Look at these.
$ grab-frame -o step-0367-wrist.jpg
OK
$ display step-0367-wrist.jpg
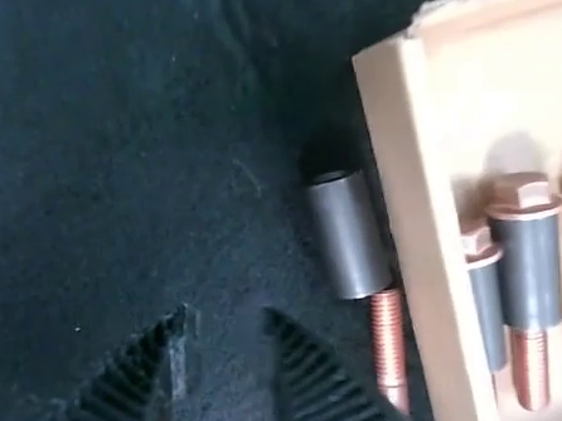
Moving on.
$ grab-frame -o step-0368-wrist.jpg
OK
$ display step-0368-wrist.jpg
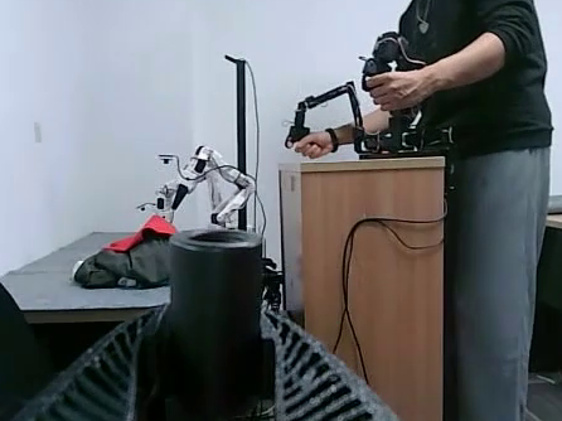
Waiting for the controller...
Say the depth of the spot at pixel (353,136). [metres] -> Roughly 1.576 m.
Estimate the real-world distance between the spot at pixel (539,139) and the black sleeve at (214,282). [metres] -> Roughly 1.263 m.
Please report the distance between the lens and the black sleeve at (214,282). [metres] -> Roughly 0.119 m.
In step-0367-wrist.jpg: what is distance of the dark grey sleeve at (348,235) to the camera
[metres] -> Roughly 0.165 m.
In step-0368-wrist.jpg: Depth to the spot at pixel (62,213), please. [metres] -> Roughly 1.633 m.
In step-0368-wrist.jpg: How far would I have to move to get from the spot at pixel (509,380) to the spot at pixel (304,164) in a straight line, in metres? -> Roughly 0.683 m.
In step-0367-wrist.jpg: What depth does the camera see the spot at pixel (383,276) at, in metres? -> Roughly 0.171 m.
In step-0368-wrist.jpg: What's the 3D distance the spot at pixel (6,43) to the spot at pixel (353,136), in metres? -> Roughly 0.912 m.
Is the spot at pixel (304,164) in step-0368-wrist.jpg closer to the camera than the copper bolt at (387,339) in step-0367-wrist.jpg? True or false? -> False.
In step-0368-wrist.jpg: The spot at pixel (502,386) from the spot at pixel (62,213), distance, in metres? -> Roughly 1.250 m.
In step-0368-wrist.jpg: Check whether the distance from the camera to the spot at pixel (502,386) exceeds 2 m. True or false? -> False.
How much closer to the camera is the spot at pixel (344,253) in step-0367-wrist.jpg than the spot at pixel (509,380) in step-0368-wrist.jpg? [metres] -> 1.158 m.
